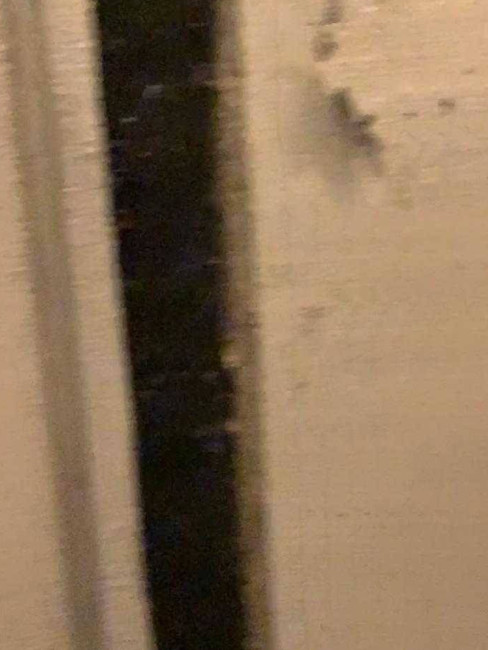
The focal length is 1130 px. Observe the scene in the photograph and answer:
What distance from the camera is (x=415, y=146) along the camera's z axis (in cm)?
104

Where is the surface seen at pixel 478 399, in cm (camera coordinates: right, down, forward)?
(24, 8, 117)

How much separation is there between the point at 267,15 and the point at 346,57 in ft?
0.26

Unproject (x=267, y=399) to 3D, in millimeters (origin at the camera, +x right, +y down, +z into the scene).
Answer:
(22, 71, 1071)

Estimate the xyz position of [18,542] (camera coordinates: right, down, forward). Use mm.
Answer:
(-197, 191, 1003)

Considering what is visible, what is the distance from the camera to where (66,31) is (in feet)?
2.93

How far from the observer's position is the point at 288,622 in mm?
1162

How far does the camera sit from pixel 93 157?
93cm

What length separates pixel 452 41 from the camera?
1.03 m

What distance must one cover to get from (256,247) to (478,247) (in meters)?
0.24

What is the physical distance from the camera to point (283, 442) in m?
1.09

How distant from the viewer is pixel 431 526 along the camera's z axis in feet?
3.91

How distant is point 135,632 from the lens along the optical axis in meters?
1.11

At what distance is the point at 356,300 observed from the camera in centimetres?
107
